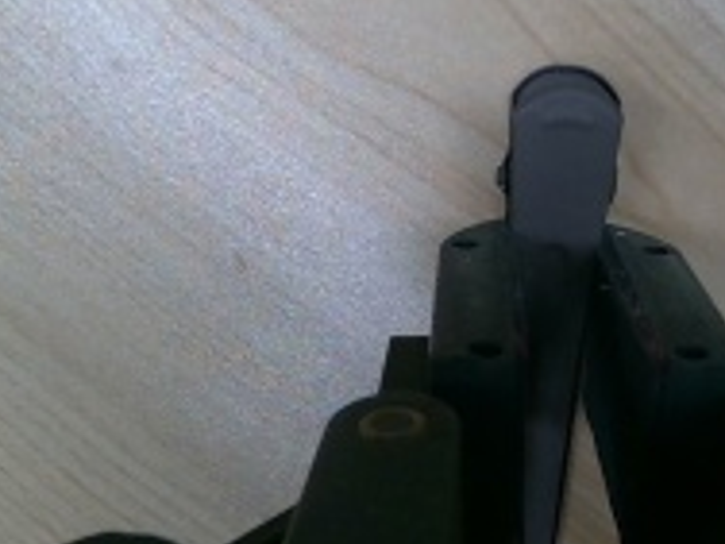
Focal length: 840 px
> Need depth of the slim dark grey rod from the camera. Use m. Not visible? Then just say 'skip'.
0.08 m
